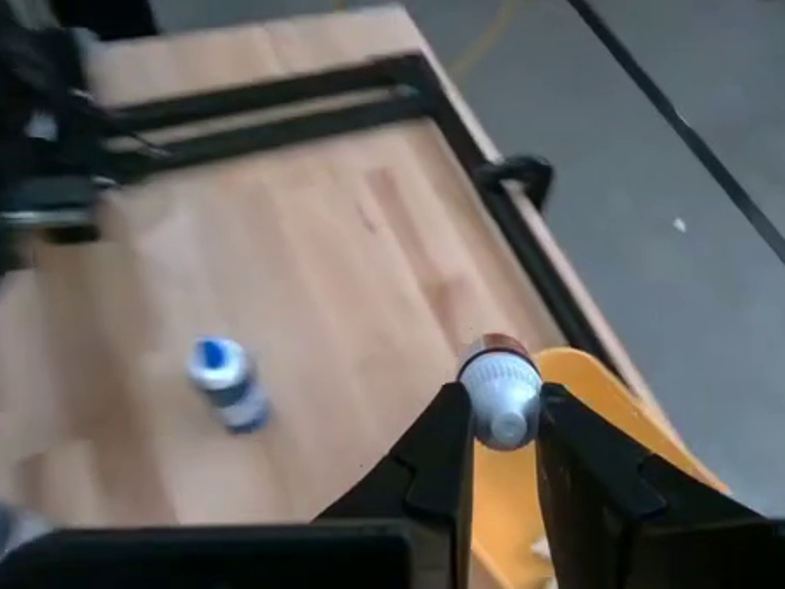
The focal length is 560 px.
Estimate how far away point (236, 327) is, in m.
0.44
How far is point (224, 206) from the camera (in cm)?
49.1
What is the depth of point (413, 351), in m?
0.45
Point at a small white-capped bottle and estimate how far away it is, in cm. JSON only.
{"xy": [222, 368], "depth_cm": 32.1}
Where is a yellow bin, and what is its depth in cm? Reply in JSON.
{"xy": [507, 526], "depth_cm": 39.3}
